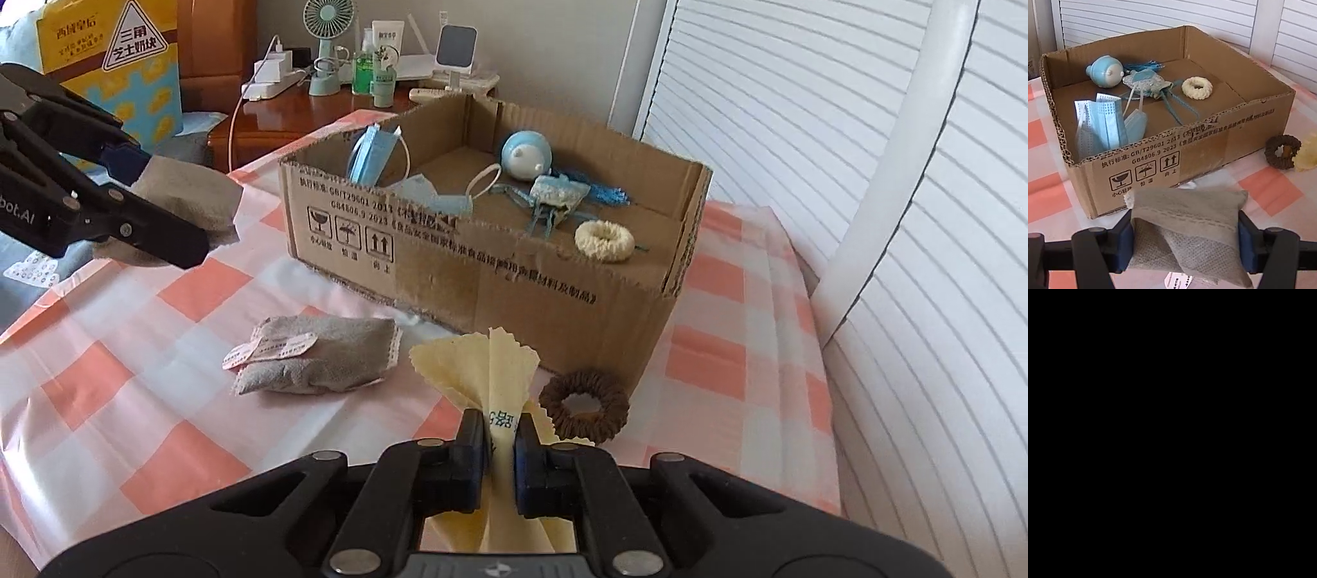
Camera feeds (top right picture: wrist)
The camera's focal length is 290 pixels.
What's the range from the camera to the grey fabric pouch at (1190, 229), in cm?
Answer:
12.5 cm.
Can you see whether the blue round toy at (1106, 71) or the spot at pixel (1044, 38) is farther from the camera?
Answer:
The spot at pixel (1044, 38).
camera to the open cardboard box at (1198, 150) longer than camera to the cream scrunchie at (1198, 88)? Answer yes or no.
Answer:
No.
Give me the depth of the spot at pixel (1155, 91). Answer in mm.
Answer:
383 mm.
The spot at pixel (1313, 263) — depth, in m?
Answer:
0.087 m.
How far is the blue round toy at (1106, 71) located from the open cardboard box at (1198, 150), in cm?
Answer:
19.3 cm.
